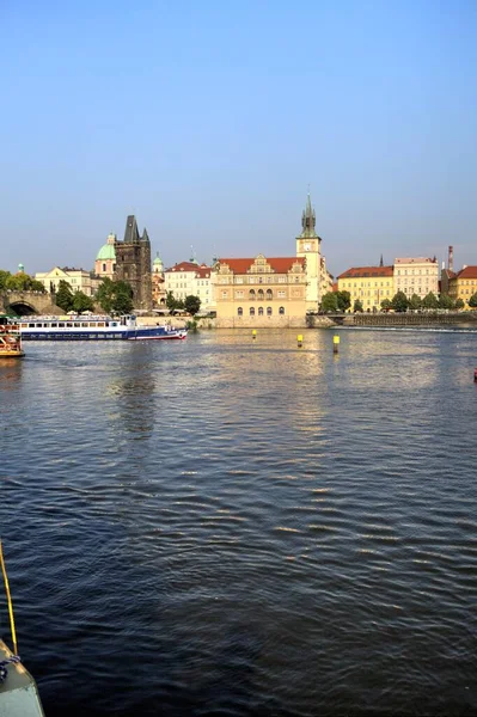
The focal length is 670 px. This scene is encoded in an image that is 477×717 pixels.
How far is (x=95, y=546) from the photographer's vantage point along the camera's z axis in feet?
35.9

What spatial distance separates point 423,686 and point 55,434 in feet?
55.0

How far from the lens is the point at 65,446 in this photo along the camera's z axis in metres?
19.5

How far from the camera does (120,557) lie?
10.5 meters

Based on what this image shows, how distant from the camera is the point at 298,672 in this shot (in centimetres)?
718

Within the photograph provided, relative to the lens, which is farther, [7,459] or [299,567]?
[7,459]

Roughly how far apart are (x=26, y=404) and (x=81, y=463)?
13760mm

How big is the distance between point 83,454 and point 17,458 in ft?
5.64

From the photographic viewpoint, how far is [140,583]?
946 cm

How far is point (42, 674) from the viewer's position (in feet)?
23.5

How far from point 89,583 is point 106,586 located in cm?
28

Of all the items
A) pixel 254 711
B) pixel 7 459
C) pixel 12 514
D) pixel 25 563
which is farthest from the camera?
pixel 7 459

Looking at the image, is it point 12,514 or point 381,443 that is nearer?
point 12,514

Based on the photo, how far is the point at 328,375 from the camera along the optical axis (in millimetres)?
42281

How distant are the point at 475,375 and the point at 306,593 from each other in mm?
31590

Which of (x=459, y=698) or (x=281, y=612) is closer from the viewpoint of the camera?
(x=459, y=698)

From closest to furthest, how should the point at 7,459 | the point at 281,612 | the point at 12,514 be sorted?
the point at 281,612 < the point at 12,514 < the point at 7,459

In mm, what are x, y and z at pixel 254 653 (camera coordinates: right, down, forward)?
(175, 3318, 7547)

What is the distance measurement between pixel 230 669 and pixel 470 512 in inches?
279

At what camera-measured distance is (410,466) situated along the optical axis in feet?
54.2

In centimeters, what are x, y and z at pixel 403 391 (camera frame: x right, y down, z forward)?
(827, 165, 3359)

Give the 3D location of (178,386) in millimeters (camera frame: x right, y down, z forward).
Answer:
(-3300, 1551, 37000)

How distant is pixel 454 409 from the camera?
2716 cm
